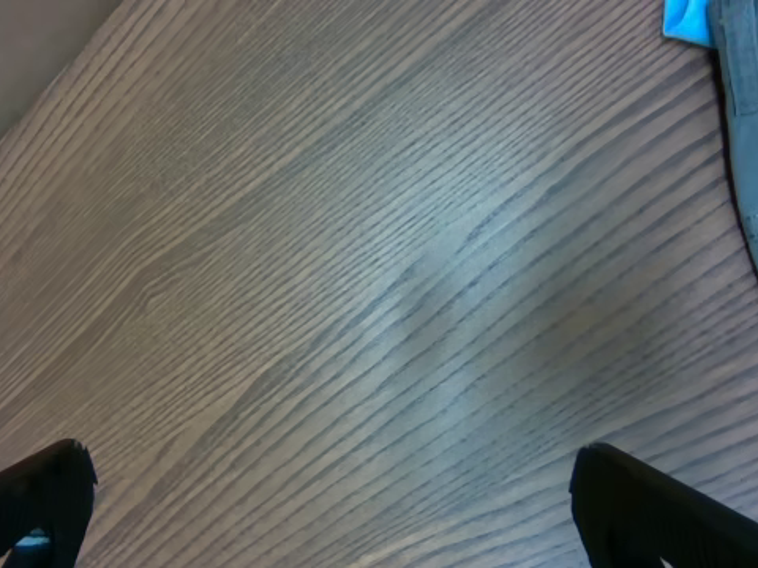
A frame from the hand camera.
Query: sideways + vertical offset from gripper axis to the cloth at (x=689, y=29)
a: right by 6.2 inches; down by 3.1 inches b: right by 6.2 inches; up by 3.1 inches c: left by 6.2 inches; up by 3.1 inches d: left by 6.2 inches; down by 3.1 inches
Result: b: right by 6.2 inches; up by 3.1 inches
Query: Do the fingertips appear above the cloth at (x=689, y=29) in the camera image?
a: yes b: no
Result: b: no
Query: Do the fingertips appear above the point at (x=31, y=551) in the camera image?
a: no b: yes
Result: b: yes
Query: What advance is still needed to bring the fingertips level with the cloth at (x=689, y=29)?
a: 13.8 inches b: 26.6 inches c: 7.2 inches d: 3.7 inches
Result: c: 7.2 inches
